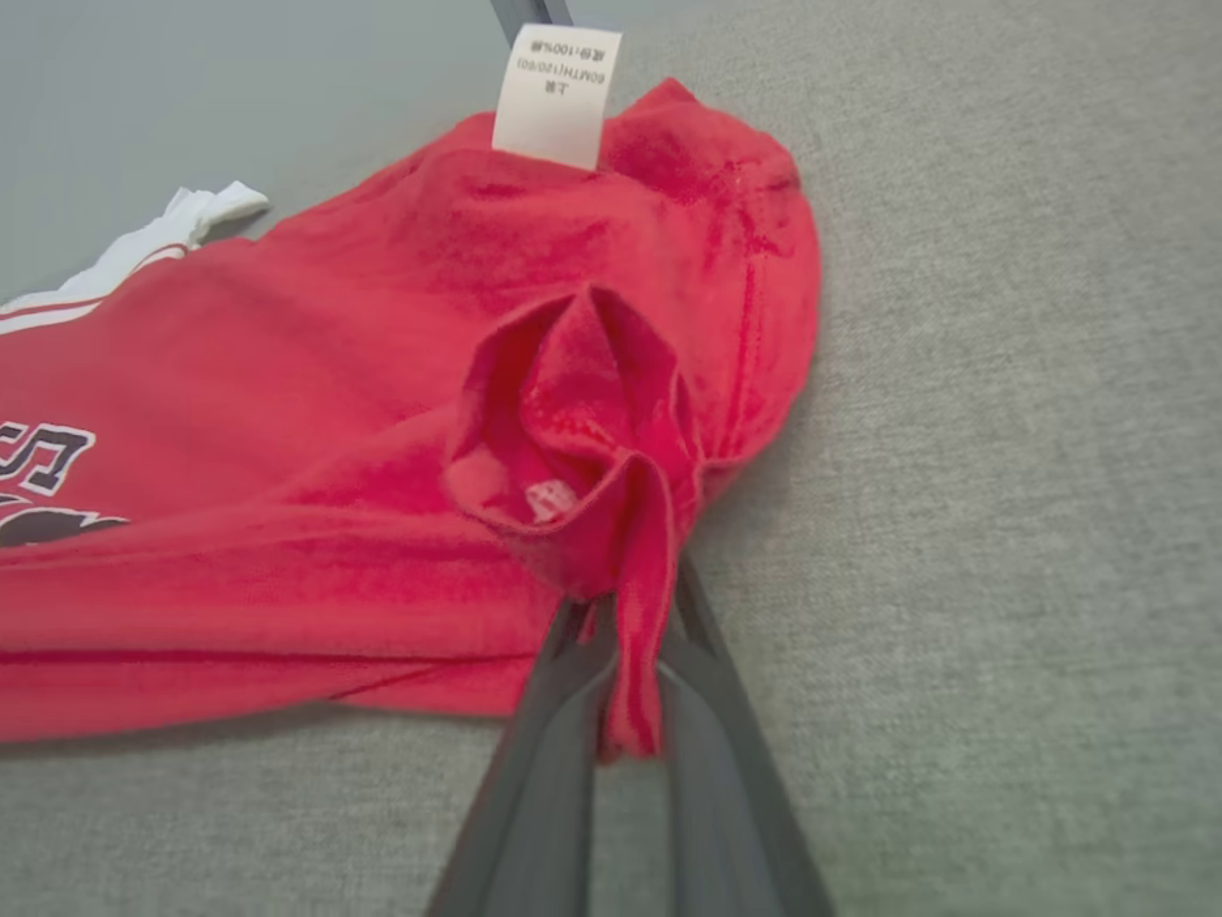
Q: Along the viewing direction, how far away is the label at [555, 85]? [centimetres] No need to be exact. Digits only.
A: 15
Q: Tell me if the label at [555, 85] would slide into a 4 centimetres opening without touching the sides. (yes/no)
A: yes
